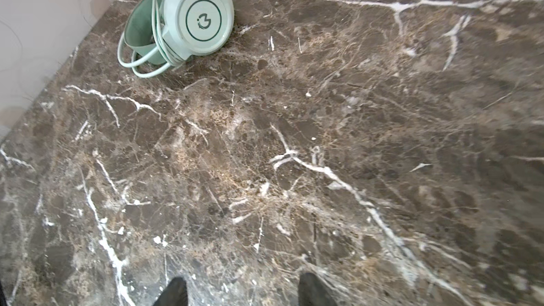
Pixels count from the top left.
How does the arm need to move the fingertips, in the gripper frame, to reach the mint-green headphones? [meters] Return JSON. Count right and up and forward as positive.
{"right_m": -0.074, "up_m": 0.102, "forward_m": 0.295}
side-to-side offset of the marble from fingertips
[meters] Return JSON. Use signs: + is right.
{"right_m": 0.125}
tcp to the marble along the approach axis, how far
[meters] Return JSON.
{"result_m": 0.157}
